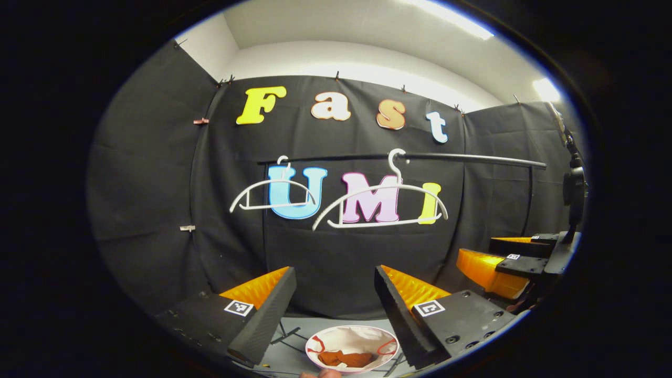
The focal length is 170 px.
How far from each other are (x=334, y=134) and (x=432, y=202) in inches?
30.31

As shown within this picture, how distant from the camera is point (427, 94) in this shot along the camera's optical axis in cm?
97.9

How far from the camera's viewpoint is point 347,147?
0.93 metres

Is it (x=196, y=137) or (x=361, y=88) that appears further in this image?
(x=361, y=88)

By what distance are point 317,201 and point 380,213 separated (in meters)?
0.36

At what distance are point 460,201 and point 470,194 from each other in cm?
11.2

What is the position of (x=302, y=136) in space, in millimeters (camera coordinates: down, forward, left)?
(-361, 897, 183)

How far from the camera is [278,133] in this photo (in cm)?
87.4

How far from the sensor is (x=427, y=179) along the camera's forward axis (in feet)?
3.09

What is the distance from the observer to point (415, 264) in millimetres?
929

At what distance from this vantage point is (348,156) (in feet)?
1.41

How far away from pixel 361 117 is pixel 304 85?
0.46m

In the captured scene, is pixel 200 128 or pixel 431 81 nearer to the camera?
pixel 200 128

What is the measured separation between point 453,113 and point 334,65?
1.03 meters

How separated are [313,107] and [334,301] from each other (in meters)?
1.42

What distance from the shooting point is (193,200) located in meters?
0.74

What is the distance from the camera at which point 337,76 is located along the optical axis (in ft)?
3.04

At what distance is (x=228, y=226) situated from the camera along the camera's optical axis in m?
0.84

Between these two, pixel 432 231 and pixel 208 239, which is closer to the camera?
pixel 208 239

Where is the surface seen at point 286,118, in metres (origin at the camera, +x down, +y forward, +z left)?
(-0.493, 0.876, 0.286)

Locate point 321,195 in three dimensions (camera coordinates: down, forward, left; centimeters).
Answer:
(1.6, 91.3, 7.2)
